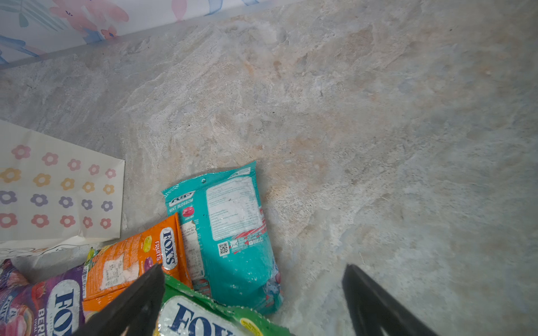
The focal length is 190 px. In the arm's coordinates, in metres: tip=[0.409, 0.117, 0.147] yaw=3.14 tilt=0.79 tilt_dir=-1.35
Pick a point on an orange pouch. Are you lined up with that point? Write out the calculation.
Orange pouch: at (122, 260)
Where the gripper would land if it went straight down: (283, 250)
Error right in the image ≈ -0.185 m
Error up in the image ≈ -0.012 m
Image right, in the arm's axes = (cos(yaw), sin(yaw)) = (cos(3.14), sin(3.14)) = (-1.000, 0.002)
Image up, in the arm's axes = (-sin(yaw), cos(yaw)) = (-0.002, -1.000)
Move = error right * image right + error up * image up = -0.185 * (-1.000, 0.002) + (-0.012) * (-0.002, -1.000) = (0.185, 0.012) m
Target = tip + move = (0.409, 0.117) + (0.185, 0.012) = (0.594, 0.129) m
Distance to move = sqrt(0.185^2 + 0.012^2) = 0.185 m
Lined up (within 0.02 m)? 0.185 >= 0.02, so no
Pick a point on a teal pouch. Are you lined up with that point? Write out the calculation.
Teal pouch: at (215, 202)
Where the gripper would land if it went straight down: (283, 250)
Error right in the image ≈ -0.076 m
Error up in the image ≈ 0.051 m
Image right, in the arm's axes = (cos(yaw), sin(yaw)) = (cos(3.14), sin(3.14)) = (-1.000, 0.002)
Image up, in the arm's axes = (-sin(yaw), cos(yaw)) = (-0.002, -1.000)
Move = error right * image right + error up * image up = -0.076 * (-1.000, 0.002) + 0.051 * (-0.002, -1.000) = (0.076, -0.051) m
Target = tip + move = (0.409, 0.117) + (0.076, -0.051) = (0.485, 0.066) m
Distance to move = sqrt(0.076^2 + (-0.051)^2) = 0.092 m
Lined up (within 0.02 m)? 0.092 >= 0.02, so no
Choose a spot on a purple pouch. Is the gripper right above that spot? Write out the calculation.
Purple pouch: at (40, 308)
Where the gripper would land if it went straight down: (283, 250)
Error right in the image ≈ -0.307 m
Error up in the image ≈ -0.070 m
Image right, in the arm's axes = (cos(yaw), sin(yaw)) = (cos(3.14), sin(3.14)) = (-1.000, 0.002)
Image up, in the arm's axes = (-sin(yaw), cos(yaw)) = (-0.002, -1.000)
Move = error right * image right + error up * image up = -0.307 * (-1.000, 0.002) + (-0.070) * (-0.002, -1.000) = (0.307, 0.069) m
Target = tip + move = (0.409, 0.117) + (0.307, 0.069) = (0.716, 0.186) m
Distance to move = sqrt(0.307^2 + 0.069^2) = 0.315 m
Lined up (within 0.02 m)? 0.315 >= 0.02, so no
